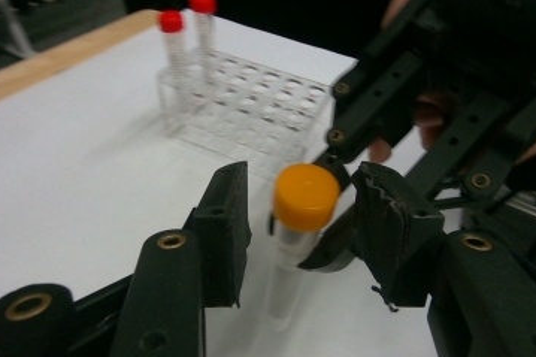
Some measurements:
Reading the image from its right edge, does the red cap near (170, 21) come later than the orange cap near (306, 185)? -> yes
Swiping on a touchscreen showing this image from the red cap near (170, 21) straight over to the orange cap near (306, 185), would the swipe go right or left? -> right
